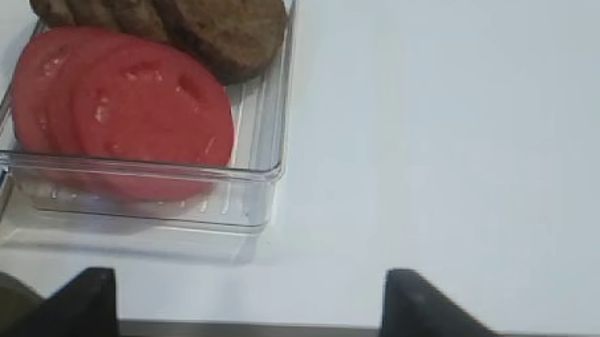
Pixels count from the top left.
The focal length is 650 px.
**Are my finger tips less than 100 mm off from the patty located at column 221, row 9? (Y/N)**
N

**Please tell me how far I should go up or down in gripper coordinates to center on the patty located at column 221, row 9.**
25 mm up

